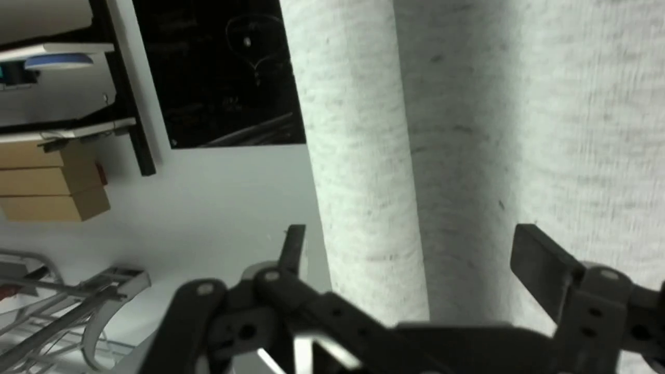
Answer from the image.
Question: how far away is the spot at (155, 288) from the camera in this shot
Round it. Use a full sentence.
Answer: Seen from the camera, the spot at (155, 288) lies at a depth of 2.2 m.

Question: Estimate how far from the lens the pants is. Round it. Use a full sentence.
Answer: I can't spot any pants.

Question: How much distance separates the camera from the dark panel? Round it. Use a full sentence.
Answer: The distance between the camera and the dark panel comes out to 1.6 m.

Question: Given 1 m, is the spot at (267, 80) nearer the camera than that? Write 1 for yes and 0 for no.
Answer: 0

